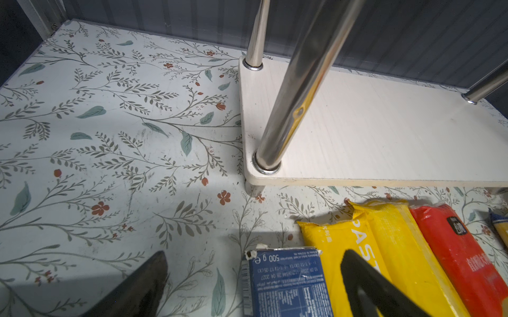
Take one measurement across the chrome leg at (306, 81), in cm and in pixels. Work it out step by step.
True span ~ 2.1 cm
Edges: (286, 71), (318, 88)
Span in the image = sqrt((318 - 286)**2 + (88 - 71)**2) = 36 px
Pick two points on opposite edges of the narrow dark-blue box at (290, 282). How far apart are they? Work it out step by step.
True span ~ 7.6 cm
Edges: (242, 284), (325, 282)
Span in the image = sqrt((325 - 242)**2 + (284 - 282)**2) = 83 px
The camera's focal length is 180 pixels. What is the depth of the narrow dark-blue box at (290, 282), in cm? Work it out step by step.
Distance = focal length * true span / span in the image = 180 * 7.6 / 83 = 16.5 cm
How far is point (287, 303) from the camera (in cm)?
14.8
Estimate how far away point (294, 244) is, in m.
0.207
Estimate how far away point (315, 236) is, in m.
0.195
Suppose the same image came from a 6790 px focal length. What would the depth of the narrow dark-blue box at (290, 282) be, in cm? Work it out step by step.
Distance = focal length * true span / span in the image = 6790 * 7.6 / 83 = 621.7 cm
